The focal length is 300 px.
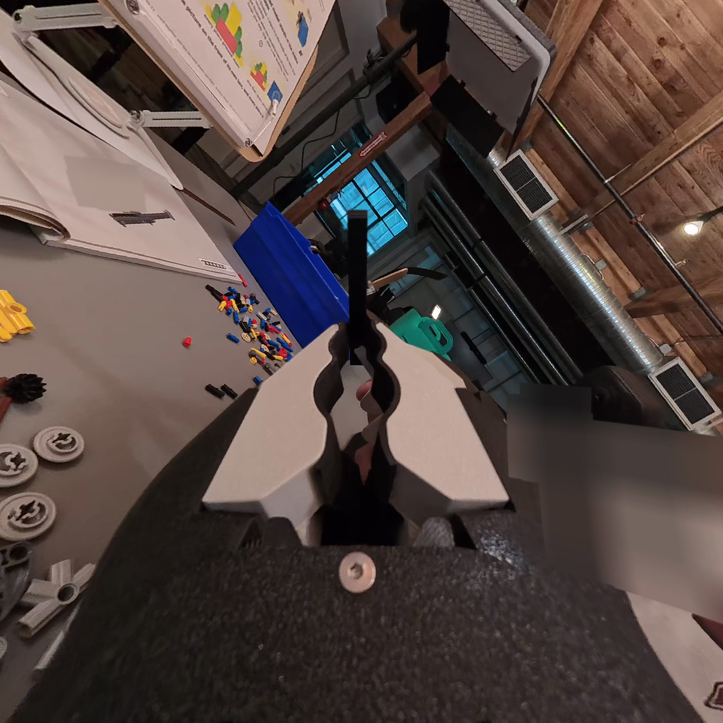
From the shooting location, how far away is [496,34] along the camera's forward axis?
0.586 m

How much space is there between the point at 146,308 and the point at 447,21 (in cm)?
93.4

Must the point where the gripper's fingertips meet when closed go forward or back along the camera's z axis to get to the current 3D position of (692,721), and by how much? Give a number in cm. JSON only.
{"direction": "back", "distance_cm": 11.3}

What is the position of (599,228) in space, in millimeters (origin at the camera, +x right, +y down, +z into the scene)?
(2864, -1608, 3654)

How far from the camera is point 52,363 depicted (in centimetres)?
16.7

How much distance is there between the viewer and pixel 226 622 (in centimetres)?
4.4

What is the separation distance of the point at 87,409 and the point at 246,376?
16.0 cm

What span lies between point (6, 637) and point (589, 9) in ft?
12.753

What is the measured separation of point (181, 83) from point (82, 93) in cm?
13.6

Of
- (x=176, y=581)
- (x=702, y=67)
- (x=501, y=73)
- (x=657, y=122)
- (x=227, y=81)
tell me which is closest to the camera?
(x=176, y=581)

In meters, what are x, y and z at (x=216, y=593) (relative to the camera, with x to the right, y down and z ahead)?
(-0.022, 0.036, 0.047)

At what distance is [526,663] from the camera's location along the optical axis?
0.134 ft

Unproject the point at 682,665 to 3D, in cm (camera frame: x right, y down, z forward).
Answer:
(21.8, 20.7, 20.6)

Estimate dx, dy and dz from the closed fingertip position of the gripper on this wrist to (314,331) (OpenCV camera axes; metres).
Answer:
(-0.082, -0.038, 0.375)

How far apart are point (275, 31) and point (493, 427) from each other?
2.021 ft

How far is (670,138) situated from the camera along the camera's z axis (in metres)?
2.085

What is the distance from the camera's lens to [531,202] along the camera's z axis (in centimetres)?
318.4

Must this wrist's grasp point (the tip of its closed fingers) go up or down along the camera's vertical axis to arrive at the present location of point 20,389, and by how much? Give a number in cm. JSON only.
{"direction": "down", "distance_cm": 2.8}

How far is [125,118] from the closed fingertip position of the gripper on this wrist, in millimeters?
600

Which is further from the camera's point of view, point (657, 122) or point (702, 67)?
point (657, 122)

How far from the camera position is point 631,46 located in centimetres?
228.2

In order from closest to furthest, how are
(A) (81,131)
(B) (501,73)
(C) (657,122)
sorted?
(A) (81,131) → (B) (501,73) → (C) (657,122)

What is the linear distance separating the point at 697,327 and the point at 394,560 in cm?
492.1

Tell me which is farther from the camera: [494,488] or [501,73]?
[501,73]

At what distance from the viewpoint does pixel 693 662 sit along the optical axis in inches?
8.20

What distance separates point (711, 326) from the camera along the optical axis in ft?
10.309

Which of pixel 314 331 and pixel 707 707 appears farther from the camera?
pixel 314 331
